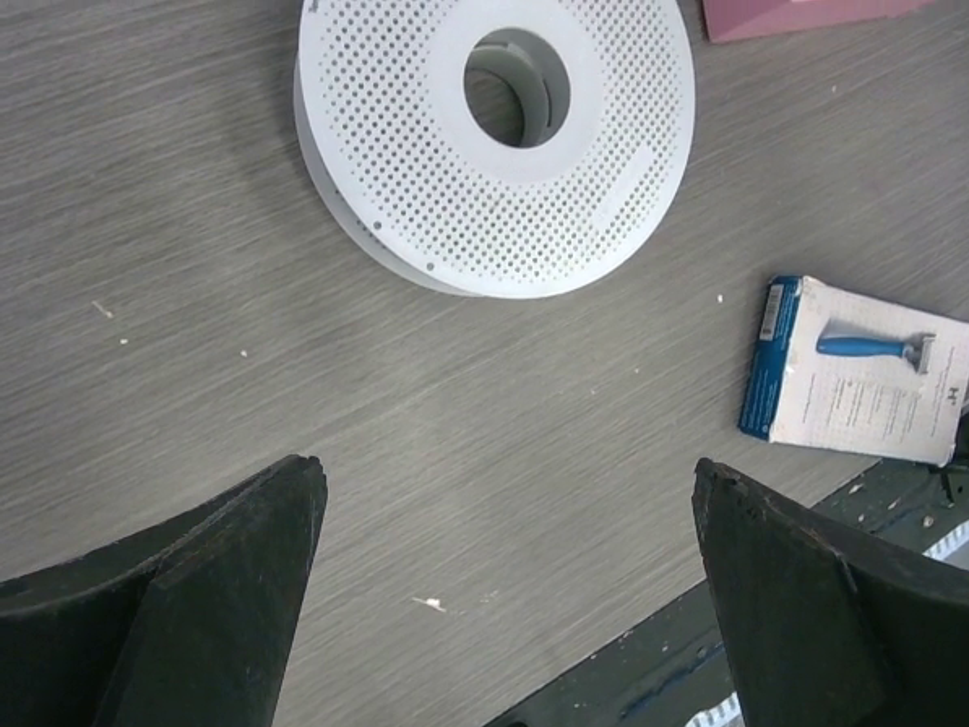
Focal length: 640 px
fingertips to the white perforated spool at (474, 216), forward component along the tool axis only?
Answer:
6.9 in.
Which side would I find the white perforated spool at (474, 216) on relative to my fingers, left or right?
Answer:
Left.
The boxed razor at (856, 372) closer than 10 in to the fingertips?
Answer:
No.
